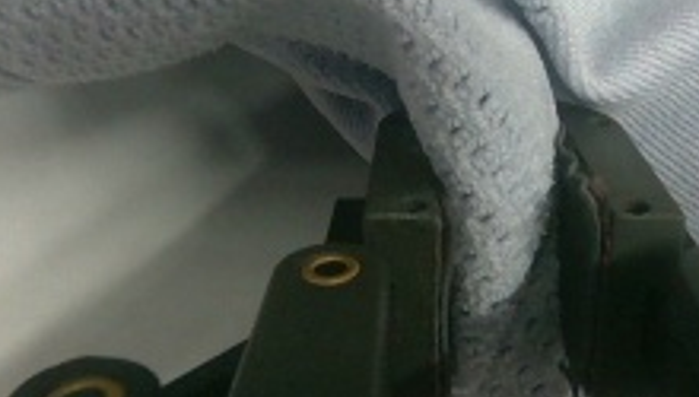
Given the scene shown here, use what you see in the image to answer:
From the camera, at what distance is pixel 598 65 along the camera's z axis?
105 millimetres

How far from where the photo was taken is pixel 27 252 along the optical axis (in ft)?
0.374

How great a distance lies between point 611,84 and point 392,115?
36 millimetres

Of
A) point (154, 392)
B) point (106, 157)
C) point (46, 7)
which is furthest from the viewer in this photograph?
point (106, 157)

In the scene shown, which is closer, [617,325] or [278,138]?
[617,325]

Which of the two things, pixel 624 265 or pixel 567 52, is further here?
pixel 567 52

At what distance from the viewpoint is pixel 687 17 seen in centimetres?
10.9

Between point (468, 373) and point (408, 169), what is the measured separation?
1.08 inches

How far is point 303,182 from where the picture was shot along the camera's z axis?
5.00 inches

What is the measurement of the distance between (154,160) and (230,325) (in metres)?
0.032

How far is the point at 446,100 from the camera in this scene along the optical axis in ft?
0.268

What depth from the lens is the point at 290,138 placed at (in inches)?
4.95

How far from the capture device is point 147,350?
117 millimetres

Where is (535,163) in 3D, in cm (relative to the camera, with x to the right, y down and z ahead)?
(2.4, -0.5, 8.7)

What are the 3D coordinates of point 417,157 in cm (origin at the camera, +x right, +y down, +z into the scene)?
(0.9, -0.5, 8.9)

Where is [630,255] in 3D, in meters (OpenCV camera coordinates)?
(0.031, 0.006, 0.073)

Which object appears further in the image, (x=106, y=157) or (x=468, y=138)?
(x=106, y=157)

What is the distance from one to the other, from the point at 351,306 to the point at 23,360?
6.5cm

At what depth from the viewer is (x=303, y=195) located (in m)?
0.126

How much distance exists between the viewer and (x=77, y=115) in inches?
4.88

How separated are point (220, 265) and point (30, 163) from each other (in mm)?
35

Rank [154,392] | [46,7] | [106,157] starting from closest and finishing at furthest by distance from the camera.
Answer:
1. [154,392]
2. [46,7]
3. [106,157]
